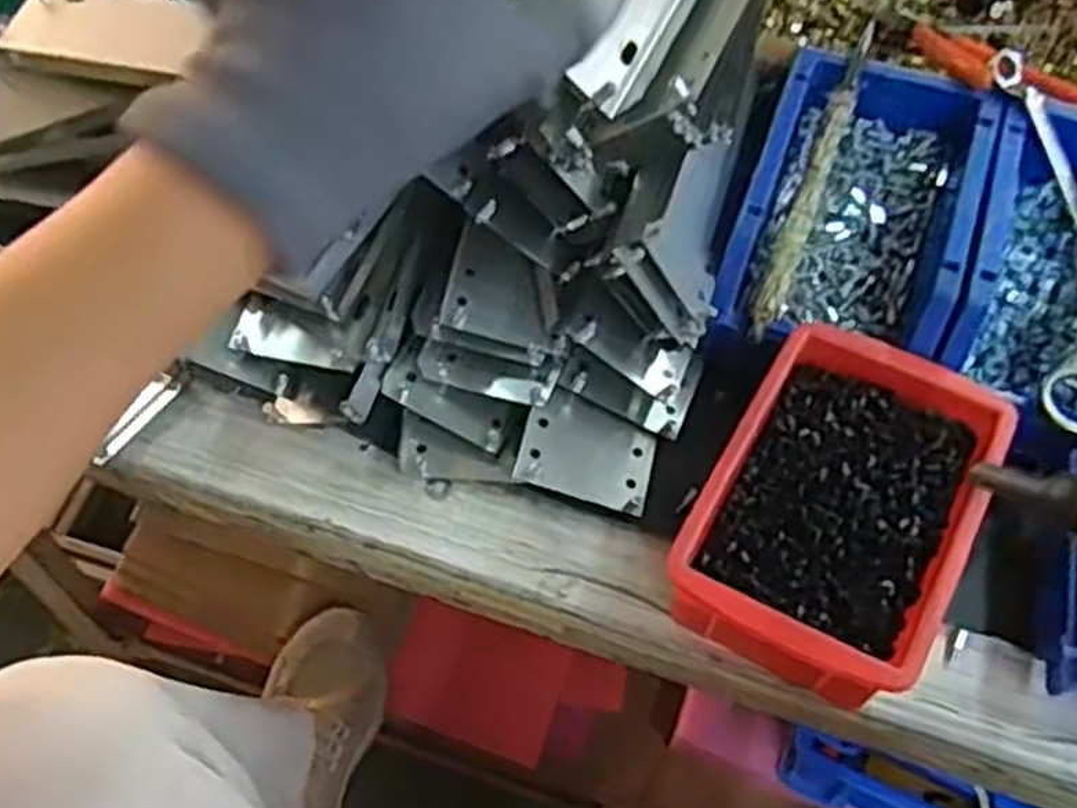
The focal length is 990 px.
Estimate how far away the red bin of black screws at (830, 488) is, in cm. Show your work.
Edges: (920, 357), (771, 675)
Actual span ≈ 14.9 cm
Span in pixels = √((920 − 771)² + (675 − 357)²) = 351 px
Depth = focal length × actual span ÷ span in pixels = 990 × 14.9 ÷ 351 = 42.0 cm
